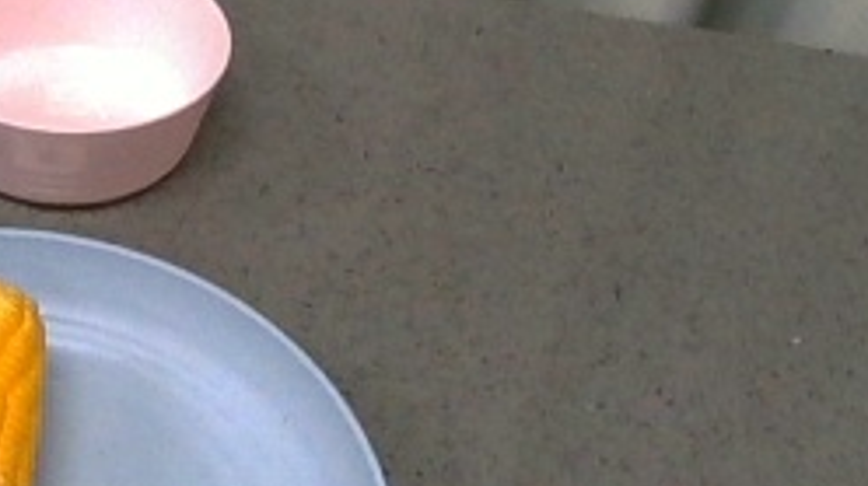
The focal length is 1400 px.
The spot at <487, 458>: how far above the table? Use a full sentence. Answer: The spot at <487, 458> is 0.0cm above the table.
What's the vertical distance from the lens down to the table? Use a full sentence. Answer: The lens's height over the table is 33.3cm.
